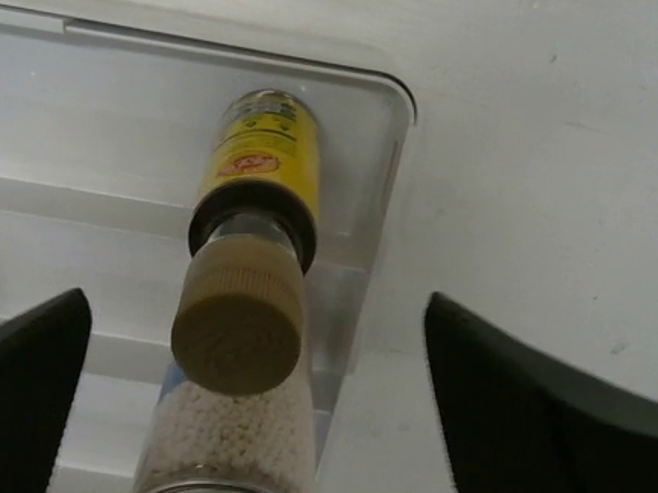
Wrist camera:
Operator: What is the depth value of the white tray seen at x=387, y=111?
1. 5.6cm
2. 25.5cm
3. 54.6cm
4. 11.9cm
Robot: 2
Operator: Say the depth of the point at x=499, y=225.
1. 16.8cm
2. 28.6cm
Robot: 2
Operator: Which of the point at x=438, y=225 or the point at x=209, y=41 is the shorter distance from the camera?
1. the point at x=209, y=41
2. the point at x=438, y=225
Robot: 1
Operator: distance from camera to the point at x=487, y=316?
1. 53.1cm
2. 17.9cm
3. 30.8cm
Robot: 3
Operator: From where this photo was taken, how far away is the point at x=296, y=419?
1. 19.9cm
2. 29.1cm
3. 13.6cm
Robot: 1
Operator: Please tell me the depth of the point at x=88, y=282 as seen from the camera.
1. 28.8cm
2. 55.3cm
3. 106.2cm
Robot: 1
